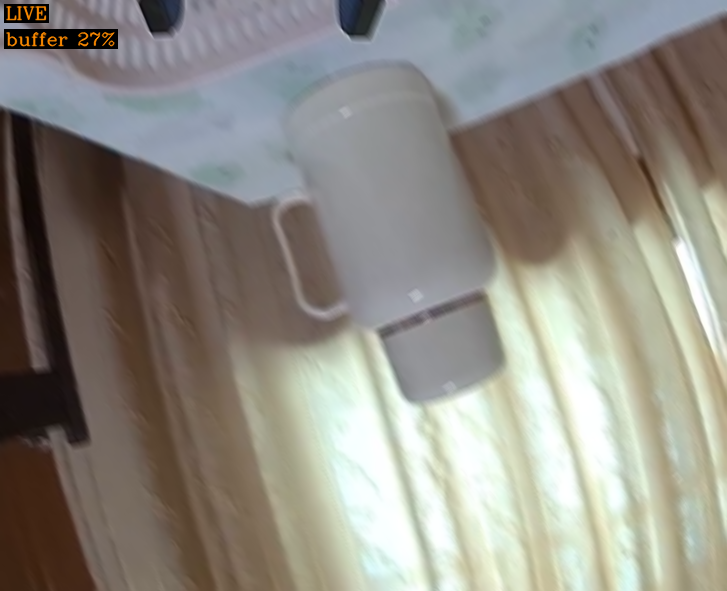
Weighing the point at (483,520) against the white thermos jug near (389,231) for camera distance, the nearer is the white thermos jug near (389,231).
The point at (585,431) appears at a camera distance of 881 millimeters.
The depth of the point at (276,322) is 1049 millimeters.
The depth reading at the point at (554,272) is 940 millimeters.
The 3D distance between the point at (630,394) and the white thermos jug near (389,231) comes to 692 millimeters.
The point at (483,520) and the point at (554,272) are 453 millimeters apart.
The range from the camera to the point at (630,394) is 850 millimeters.
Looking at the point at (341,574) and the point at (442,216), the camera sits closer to the point at (442,216).
